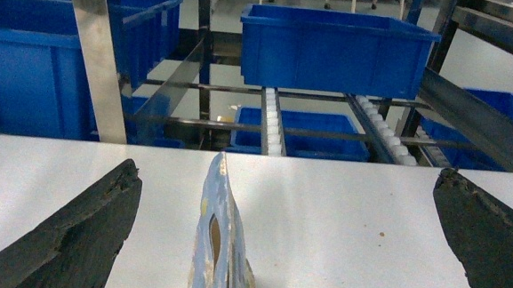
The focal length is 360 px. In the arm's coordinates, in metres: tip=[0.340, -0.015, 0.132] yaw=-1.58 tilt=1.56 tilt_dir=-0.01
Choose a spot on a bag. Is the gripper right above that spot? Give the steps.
Bag: pixel (219, 244)
Going straight down, the gripper lands: below the picture
Error right in the picture ≈ -0.025 m
Error up in the picture ≈ 0.058 m
Picture right, in the arm's axes = (cos(yaw), sin(yaw)) = (cos(-1.58), sin(-1.58)) = (-0.009, -1.000)
Picture up, in the arm's axes = (-sin(yaw), cos(yaw)) = (1.000, -0.009)
Move = error right × picture right + error up × picture up = -0.025 × (-0.009, -1.000) + 0.058 × (1.000, -0.009) = (0.058, 0.024) m
New position = tip + move = (0.340, -0.015) + (0.058, 0.024) = (0.398, 0.009) m
Length of the move = √(0.058² + 0.024²) = 0.063 m
Lined up (within 0.02 m)? 0.063 ≥ 0.02, so no
